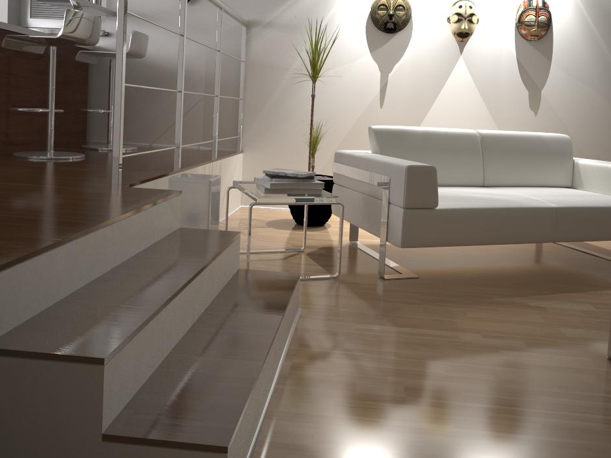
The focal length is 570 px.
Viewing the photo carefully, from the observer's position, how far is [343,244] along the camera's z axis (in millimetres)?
3546

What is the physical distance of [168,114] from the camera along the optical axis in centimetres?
460

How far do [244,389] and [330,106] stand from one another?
3347 mm

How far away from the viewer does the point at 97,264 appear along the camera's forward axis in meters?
1.65

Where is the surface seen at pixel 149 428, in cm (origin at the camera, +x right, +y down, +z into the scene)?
(-31, 39, 122)

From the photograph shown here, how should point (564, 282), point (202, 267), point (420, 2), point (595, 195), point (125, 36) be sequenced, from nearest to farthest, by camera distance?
point (202, 267), point (125, 36), point (564, 282), point (595, 195), point (420, 2)

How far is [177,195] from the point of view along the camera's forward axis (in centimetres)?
228

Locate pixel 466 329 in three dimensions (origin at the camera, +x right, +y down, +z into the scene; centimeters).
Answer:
(62, 38, 226)

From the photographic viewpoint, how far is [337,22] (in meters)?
4.31

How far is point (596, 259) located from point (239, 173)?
8.48ft

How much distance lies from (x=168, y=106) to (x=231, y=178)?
89 centimetres

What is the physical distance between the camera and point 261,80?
4463mm

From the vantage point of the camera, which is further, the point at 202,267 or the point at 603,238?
the point at 603,238

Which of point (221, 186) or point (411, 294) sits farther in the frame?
point (221, 186)

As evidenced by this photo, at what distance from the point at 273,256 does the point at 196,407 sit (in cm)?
188

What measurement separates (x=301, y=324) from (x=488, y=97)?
113 inches

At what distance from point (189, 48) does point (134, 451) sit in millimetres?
3825

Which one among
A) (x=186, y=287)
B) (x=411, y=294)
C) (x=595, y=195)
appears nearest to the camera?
(x=186, y=287)

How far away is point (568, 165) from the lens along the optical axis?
12.1 feet

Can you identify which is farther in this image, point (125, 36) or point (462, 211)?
point (462, 211)

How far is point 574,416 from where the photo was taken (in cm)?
166

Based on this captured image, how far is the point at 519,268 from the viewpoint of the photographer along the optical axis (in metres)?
3.19

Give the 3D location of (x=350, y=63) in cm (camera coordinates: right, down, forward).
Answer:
(36, -129, 437)
